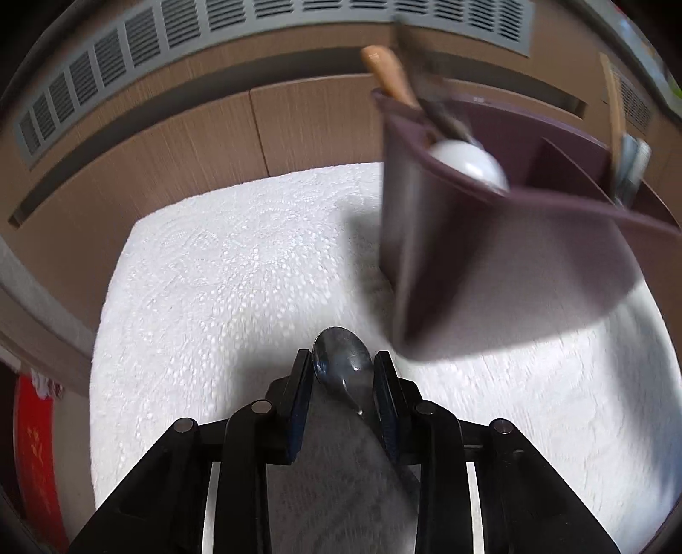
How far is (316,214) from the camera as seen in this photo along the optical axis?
0.20 metres

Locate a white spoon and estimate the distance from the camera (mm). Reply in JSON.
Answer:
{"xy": [469, 163], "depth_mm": 45}

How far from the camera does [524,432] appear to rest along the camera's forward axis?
0.10 m

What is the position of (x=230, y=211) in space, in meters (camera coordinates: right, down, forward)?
(-0.096, -0.066, 0.205)

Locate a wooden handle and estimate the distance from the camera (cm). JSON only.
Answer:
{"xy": [388, 76], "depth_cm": 6.8}

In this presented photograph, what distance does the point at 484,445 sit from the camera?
0.06 metres

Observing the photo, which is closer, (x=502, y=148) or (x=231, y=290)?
(x=502, y=148)

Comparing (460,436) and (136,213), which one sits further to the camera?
(136,213)

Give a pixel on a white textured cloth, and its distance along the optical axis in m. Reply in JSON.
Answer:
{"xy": [221, 289], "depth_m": 0.158}

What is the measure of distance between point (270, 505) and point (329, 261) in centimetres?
14.4

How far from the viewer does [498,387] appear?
11.4cm

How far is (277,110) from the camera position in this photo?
184mm

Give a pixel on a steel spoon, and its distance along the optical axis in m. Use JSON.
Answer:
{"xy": [342, 367], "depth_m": 0.111}

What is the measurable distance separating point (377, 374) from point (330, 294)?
0.06 meters

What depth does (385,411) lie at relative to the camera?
8.7 centimetres

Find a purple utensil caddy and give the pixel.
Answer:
(491,273)

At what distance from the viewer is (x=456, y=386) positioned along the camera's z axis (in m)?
0.12

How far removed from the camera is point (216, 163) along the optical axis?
0.21 m

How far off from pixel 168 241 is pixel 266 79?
0.536 ft

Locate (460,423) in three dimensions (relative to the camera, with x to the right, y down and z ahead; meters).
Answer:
(0.041, 0.047, 0.075)

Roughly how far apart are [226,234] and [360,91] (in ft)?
0.55

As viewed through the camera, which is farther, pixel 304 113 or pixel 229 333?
pixel 304 113
